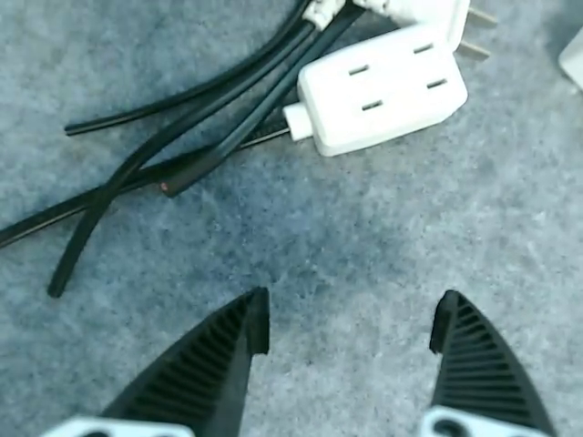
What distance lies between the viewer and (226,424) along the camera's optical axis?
3.56 inches

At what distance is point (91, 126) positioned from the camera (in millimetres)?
138

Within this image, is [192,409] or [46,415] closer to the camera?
[192,409]

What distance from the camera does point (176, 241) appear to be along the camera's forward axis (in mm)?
139

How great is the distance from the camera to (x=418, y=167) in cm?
15.1

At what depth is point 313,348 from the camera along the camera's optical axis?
14.0 cm

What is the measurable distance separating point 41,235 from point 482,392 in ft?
0.443

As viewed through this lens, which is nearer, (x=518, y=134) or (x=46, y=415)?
(x=46, y=415)

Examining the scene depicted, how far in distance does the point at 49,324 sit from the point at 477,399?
12.6cm

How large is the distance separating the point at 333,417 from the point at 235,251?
6.5 cm

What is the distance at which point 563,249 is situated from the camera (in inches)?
6.05

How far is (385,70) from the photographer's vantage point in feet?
0.430

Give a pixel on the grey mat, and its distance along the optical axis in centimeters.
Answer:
(364,228), 14.6 centimeters

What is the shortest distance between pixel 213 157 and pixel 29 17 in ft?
0.275

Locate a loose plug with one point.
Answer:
(420, 12)

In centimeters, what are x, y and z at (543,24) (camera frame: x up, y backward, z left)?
(7.9, -16.6, -9.8)

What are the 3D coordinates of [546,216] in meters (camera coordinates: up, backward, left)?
(0.001, -0.155, -0.092)

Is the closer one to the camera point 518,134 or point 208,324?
point 208,324

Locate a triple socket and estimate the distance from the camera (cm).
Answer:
(377, 86), 13.1 cm

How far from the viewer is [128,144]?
14.1cm
